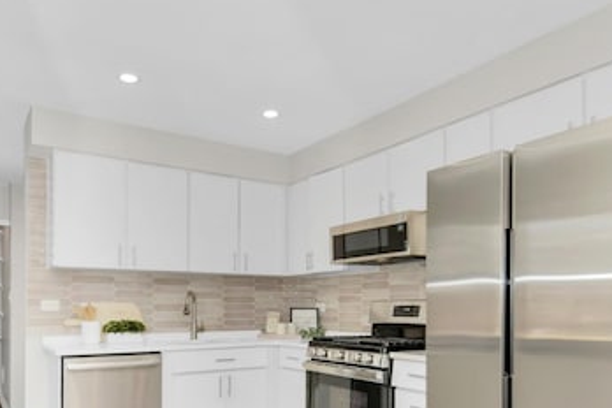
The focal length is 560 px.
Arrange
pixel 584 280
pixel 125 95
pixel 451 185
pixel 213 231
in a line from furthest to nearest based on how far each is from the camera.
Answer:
pixel 213 231, pixel 125 95, pixel 451 185, pixel 584 280

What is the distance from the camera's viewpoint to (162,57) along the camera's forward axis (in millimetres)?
3201

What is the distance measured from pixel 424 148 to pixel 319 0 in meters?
1.36

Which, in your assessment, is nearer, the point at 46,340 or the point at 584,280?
the point at 584,280

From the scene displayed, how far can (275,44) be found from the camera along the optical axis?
307 centimetres

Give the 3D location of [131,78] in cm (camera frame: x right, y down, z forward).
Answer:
(-106, -75, 348)

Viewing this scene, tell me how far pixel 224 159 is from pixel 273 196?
21.7 inches

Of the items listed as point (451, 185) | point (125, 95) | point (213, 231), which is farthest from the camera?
point (213, 231)

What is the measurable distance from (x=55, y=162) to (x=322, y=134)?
2016 millimetres

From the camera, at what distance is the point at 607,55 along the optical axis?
2.66m

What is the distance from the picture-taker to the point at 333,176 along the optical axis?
14.8ft

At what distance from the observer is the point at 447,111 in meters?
3.51

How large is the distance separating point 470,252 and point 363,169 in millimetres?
1784

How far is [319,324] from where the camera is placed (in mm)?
4790

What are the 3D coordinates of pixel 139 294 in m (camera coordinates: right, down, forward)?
(-1.34, 0.74, 4.44)

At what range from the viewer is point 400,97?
12.4ft

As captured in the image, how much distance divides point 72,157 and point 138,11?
168cm

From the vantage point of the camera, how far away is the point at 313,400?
3.73 m

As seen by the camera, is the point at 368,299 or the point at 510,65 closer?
the point at 510,65

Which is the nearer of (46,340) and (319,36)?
(319,36)

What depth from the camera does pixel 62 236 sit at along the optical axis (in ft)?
12.8

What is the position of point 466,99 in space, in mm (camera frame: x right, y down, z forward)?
(935, -597, 3363)

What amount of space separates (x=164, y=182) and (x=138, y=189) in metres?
0.22
